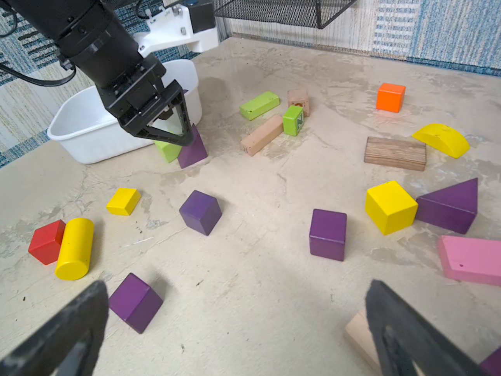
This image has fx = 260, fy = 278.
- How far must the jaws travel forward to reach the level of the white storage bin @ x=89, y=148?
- 29.7 centimeters
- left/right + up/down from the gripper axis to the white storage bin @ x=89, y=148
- 23.1 centimeters to the left and 8.8 centimeters down
